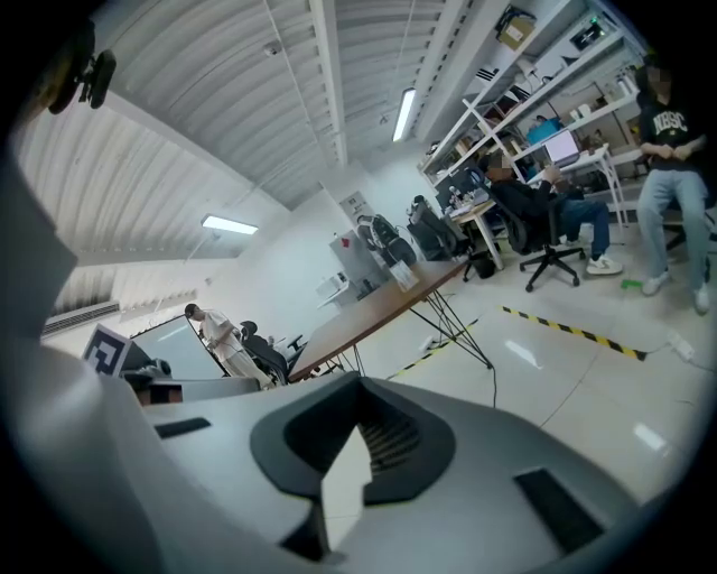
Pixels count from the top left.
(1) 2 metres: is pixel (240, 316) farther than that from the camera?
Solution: Yes
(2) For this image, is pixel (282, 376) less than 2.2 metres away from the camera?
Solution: Yes
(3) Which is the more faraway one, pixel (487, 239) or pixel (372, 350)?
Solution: Pixel (372, 350)
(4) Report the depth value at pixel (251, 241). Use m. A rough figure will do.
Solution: 3.4 metres
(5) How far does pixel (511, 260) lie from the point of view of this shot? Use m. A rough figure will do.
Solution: 1.6 metres
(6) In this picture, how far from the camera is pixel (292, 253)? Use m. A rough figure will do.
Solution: 3.4 metres
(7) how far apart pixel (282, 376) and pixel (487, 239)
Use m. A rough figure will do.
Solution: 2.5 metres
